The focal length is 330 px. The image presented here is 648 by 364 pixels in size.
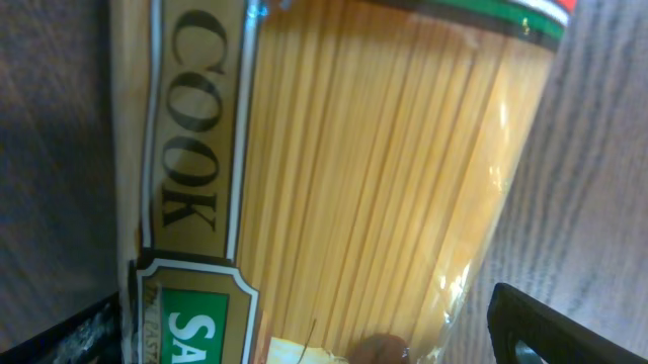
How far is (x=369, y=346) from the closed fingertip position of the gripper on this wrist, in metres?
0.023

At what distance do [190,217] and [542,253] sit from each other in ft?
0.341

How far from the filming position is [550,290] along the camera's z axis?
0.358ft

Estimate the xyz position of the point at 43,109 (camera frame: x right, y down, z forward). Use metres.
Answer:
(-0.064, -0.016, 0.075)

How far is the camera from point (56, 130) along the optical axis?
0.077 m

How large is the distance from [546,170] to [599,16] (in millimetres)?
39

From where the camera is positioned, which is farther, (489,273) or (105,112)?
(489,273)

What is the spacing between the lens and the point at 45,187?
0.081m

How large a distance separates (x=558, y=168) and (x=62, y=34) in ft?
0.417

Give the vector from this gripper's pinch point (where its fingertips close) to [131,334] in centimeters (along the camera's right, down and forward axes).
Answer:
(-4.2, -0.1, -2.3)

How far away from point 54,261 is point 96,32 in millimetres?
63

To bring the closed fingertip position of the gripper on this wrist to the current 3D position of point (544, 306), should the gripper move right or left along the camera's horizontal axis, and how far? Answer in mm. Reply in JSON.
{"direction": "right", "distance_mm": 51}

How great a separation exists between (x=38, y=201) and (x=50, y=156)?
0.044 feet

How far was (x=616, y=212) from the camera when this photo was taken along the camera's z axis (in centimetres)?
10.0

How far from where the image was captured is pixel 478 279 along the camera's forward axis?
10.5 cm

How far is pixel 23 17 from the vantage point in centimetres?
6.8

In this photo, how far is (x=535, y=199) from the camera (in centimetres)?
9.5

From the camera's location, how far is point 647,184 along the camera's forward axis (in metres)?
0.097

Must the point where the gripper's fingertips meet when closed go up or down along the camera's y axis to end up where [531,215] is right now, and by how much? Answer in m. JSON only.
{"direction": "up", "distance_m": 0.024}

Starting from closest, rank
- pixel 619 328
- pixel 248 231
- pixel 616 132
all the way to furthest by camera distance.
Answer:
pixel 248 231 < pixel 616 132 < pixel 619 328

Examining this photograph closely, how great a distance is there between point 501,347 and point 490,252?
29 mm

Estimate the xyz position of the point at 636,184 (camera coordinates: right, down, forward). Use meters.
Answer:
(0.093, 0.001, 0.096)

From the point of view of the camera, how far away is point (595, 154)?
0.299ft

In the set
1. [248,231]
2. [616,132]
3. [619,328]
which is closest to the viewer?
[248,231]

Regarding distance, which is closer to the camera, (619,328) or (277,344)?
(277,344)

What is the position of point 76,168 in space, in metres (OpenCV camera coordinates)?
(-0.060, -0.003, 0.080)
